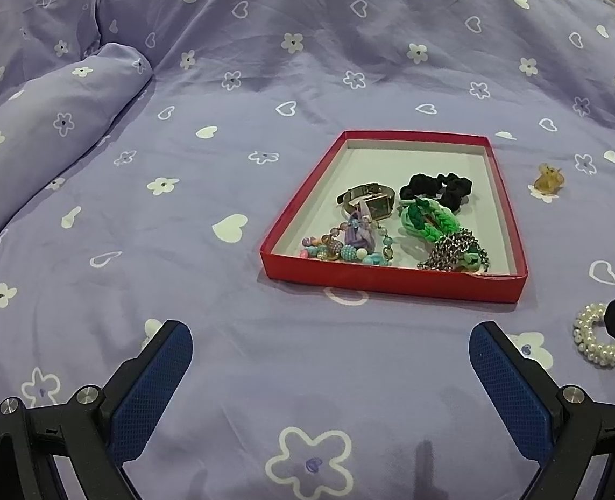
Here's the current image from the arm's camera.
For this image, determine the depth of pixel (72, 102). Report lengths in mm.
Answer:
Close to 451 millimetres.
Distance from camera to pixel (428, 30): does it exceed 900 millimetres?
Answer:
Nope.
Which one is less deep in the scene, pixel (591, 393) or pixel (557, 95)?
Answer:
Looks like pixel (591, 393).
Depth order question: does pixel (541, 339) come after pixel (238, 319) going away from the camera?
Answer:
Nope.
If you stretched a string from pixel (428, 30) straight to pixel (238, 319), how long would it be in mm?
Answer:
Roughly 624 millimetres in a straight line.
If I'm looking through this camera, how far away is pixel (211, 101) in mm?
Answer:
It's 573 millimetres away.
